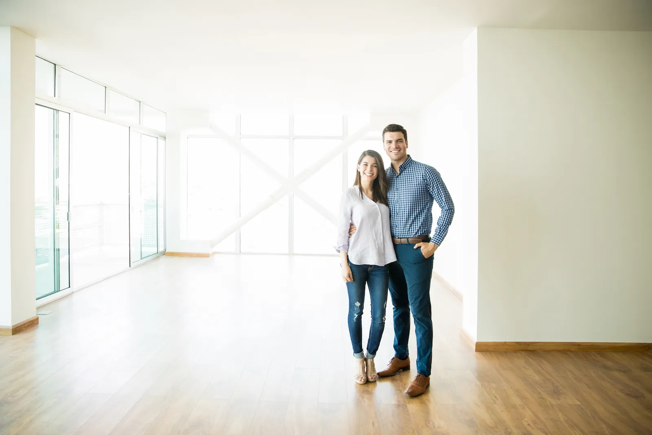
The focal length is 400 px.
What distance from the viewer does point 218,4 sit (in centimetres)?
296

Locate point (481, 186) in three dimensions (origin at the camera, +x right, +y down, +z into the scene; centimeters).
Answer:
(126, -25, 326)

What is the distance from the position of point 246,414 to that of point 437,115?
4930 mm

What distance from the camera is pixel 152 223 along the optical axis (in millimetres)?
7355

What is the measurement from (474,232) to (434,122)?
321cm

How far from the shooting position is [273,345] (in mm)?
3318

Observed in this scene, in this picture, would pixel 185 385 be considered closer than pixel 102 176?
Yes

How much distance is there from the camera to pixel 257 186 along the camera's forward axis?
8203mm

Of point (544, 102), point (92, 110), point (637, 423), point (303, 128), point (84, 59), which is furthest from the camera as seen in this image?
point (303, 128)

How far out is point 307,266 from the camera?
6.88 m

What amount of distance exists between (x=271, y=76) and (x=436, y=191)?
3111 millimetres

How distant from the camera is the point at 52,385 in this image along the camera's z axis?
2.56 metres

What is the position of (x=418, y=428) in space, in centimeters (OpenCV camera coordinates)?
(49, 112, 214)

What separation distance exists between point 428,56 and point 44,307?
190 inches

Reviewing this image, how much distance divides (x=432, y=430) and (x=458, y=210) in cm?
357

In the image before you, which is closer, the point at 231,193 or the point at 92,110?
the point at 92,110

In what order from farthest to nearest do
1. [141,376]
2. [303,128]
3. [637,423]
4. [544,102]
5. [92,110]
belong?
[303,128] > [92,110] > [544,102] > [141,376] > [637,423]

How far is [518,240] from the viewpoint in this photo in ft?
10.7

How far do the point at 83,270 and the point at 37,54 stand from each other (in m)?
2.64

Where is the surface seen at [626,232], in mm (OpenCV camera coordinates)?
(2403, 124, 3211)

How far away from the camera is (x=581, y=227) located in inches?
127

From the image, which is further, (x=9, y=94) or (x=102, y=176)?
(x=102, y=176)

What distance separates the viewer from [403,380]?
8.89 ft
